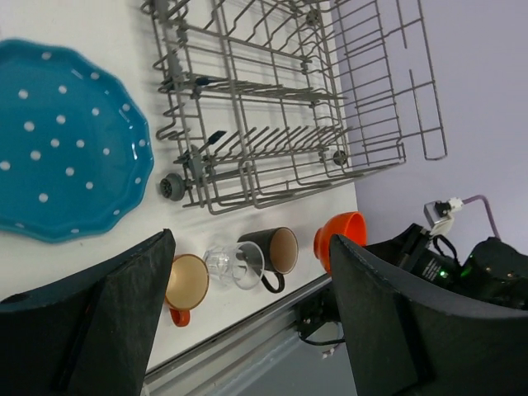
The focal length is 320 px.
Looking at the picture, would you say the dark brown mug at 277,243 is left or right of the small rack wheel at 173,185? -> right
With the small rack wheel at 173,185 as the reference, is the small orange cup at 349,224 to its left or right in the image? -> right
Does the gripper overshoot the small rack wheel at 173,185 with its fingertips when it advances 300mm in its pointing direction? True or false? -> true
